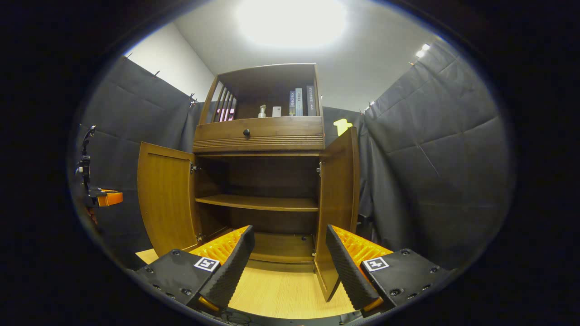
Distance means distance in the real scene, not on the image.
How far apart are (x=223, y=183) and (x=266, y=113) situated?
1.792ft

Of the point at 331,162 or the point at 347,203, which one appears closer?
the point at 347,203

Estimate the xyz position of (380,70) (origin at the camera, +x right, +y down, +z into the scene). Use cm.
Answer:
(122.8, -148.4, 129.4)

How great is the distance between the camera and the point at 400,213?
71.0cm

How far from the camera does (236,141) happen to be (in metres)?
0.507

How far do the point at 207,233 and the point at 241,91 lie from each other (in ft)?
3.296

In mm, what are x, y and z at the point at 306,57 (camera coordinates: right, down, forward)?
(185, -1529, 1320)

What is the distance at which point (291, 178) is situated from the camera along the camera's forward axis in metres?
0.813

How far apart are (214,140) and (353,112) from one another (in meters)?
1.472

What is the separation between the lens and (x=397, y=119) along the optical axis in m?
0.817

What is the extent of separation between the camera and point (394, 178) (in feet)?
2.741

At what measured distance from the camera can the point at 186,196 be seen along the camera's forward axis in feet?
1.496

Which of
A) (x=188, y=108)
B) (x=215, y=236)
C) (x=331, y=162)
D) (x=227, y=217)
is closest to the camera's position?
(x=331, y=162)

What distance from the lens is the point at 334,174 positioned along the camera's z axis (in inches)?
13.02

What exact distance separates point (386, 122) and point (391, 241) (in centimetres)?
102.2

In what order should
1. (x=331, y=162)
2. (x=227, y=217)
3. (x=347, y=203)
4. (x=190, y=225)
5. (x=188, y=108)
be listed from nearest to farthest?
(x=347, y=203) < (x=331, y=162) < (x=190, y=225) < (x=227, y=217) < (x=188, y=108)

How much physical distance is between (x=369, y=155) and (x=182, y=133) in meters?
1.691

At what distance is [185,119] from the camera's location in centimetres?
102.2

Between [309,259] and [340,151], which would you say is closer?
[340,151]

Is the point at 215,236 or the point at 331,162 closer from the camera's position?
the point at 331,162

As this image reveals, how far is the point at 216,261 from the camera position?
0.065m

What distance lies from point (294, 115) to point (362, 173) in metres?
0.907

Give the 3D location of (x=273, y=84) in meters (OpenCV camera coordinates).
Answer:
(-0.111, -0.588, 0.787)
